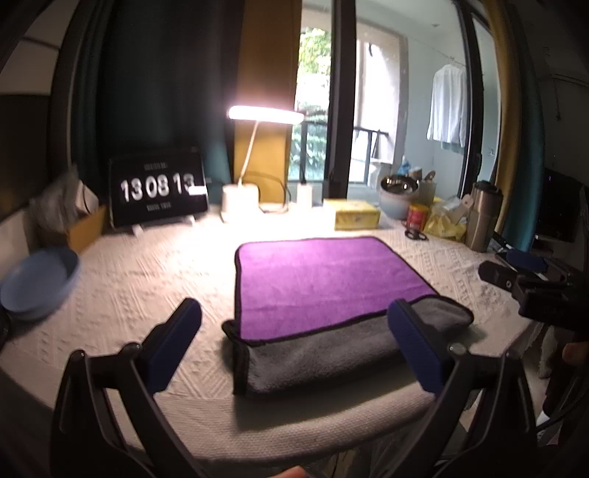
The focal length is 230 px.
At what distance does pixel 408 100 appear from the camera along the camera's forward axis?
1.936 m

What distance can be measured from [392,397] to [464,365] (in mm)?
147

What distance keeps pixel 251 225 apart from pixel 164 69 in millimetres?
477

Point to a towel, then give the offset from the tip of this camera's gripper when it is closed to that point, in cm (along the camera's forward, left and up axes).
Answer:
[324, 283], offset (18.6, -4.5, -3.2)

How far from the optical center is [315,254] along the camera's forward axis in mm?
394

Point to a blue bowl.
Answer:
(41,283)

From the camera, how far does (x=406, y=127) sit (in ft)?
6.820

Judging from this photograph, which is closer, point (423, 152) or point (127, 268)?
point (127, 268)

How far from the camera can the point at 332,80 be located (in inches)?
25.05

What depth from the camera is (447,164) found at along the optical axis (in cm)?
205.9

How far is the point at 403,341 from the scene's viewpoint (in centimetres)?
8.6

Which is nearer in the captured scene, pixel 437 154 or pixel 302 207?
pixel 302 207

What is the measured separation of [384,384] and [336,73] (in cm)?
82.9

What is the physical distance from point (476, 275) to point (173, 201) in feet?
2.245

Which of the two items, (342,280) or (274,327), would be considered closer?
(274,327)

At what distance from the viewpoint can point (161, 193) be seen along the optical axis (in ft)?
1.517

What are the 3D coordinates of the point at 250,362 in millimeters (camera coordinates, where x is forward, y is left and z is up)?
(170, 37, -108)

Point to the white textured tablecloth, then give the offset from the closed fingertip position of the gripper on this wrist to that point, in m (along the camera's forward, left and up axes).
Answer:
[147, 279], offset (0.155, 0.220, -0.030)

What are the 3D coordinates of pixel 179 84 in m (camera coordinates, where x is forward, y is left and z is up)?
(0.414, 0.285, 0.385)

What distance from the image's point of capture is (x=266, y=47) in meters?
0.390
